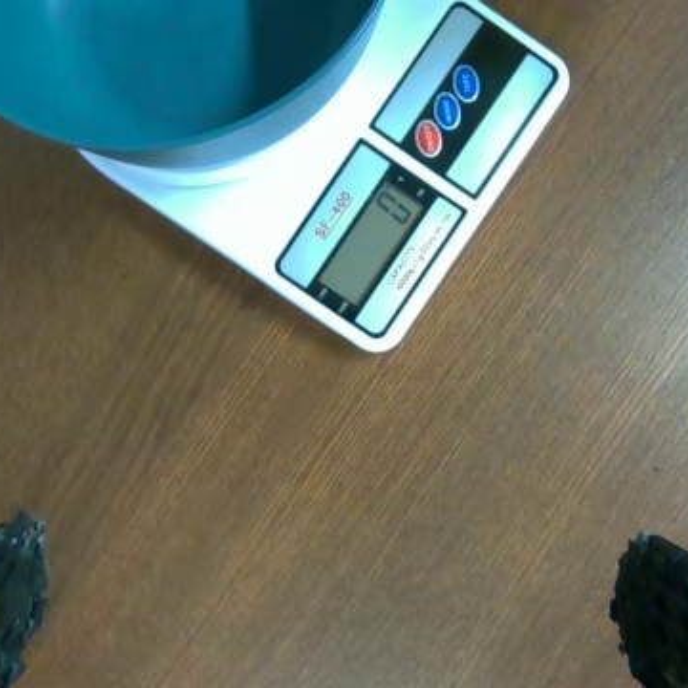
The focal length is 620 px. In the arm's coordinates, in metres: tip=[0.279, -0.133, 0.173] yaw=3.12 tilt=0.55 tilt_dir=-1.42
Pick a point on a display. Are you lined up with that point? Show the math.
Display: at (385, 222)
Spot straight below the gripper: (382, 456)
Error right in the picture ≈ 0.001 m
Error up in the picture ≈ 0.101 m
Picture right, in the arm's axes = (cos(yaw), sin(yaw)) = (cos(3.12), sin(3.12)) = (-1.000, 0.022)
Picture up, in the arm's axes = (-sin(yaw), cos(yaw)) = (-0.022, -1.000)
Move = error right * picture right + error up * picture up = 0.001 * (-1.000, 0.022) + 0.101 * (-0.022, -1.000) = (-0.003, -0.101) m
Target = tip + move = (0.279, -0.133) + (-0.003, -0.101) = (0.276, -0.234) m
Distance to move = sqrt((-0.003)^2 + (-0.101)^2) = 0.101 m
Lined up (within 0.02 m)? 0.101 >= 0.02, so no
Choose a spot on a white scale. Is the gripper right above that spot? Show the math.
White scale: at (346, 211)
Spot straight below the gripper: (382, 456)
Error right in the picture ≈ -0.015 m
Error up in the picture ≈ 0.106 m
Picture right, in the arm's axes = (cos(yaw), sin(yaw)) = (cos(3.12), sin(3.12)) = (-1.000, 0.022)
Picture up, in the arm's axes = (-sin(yaw), cos(yaw)) = (-0.022, -1.000)
Move = error right * picture right + error up * picture up = -0.015 * (-1.000, 0.022) + 0.106 * (-0.022, -1.000) = (0.013, -0.106) m
Target = tip + move = (0.279, -0.133) + (0.013, -0.106) = (0.292, -0.239) m
Distance to move = sqrt(0.013^2 + (-0.106)^2) = 0.107 m
Lined up (within 0.02 m)? 0.107 >= 0.02, so no
